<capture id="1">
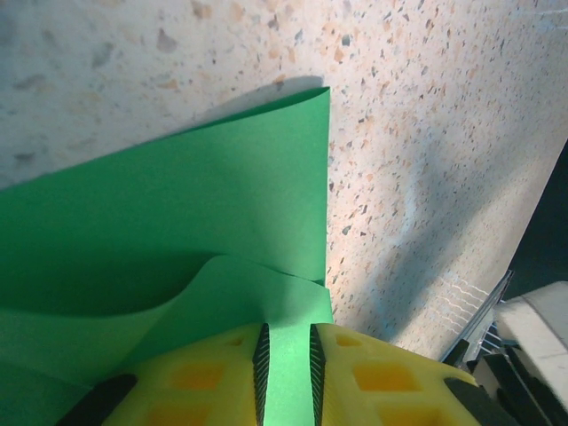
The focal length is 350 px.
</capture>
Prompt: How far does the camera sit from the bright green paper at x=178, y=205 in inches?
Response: 2.3

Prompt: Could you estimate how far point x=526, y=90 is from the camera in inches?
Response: 8.0

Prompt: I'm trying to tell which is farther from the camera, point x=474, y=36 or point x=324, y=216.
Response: point x=474, y=36

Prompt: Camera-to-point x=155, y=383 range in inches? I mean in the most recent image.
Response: 2.4

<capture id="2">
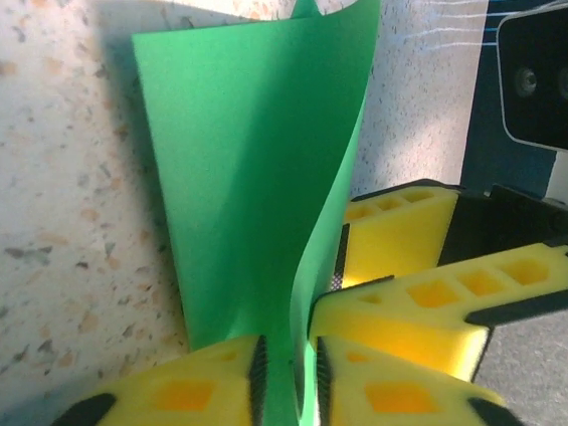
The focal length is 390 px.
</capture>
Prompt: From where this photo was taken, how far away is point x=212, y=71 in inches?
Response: 3.2

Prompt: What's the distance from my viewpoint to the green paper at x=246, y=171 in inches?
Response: 3.8

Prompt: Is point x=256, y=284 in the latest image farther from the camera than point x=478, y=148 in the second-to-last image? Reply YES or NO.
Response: NO

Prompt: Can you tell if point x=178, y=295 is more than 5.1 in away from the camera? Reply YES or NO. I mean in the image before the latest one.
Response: NO

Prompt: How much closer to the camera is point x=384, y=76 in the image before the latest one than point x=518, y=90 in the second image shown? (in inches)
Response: 1.8

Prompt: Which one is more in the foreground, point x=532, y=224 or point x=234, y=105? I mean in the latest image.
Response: point x=234, y=105

